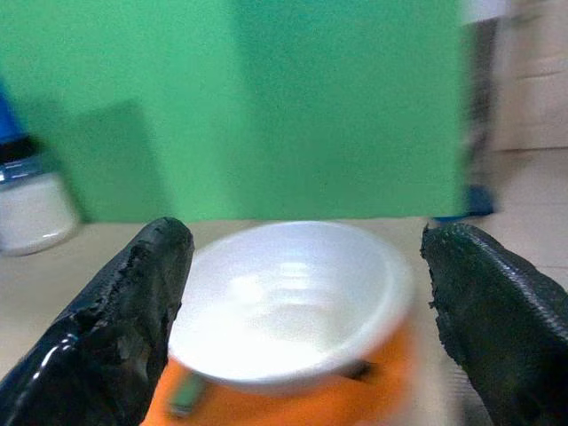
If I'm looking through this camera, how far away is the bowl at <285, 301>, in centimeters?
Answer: 28.8
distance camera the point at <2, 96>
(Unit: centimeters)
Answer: 53.8
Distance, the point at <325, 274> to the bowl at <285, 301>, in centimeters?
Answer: 4.0
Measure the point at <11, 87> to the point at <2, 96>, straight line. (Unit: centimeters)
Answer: 3.1
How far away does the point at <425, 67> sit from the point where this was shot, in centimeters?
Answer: 34.6
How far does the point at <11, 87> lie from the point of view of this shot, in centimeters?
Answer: 52.2
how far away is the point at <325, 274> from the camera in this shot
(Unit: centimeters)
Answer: 27.9
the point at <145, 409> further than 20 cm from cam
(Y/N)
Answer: N
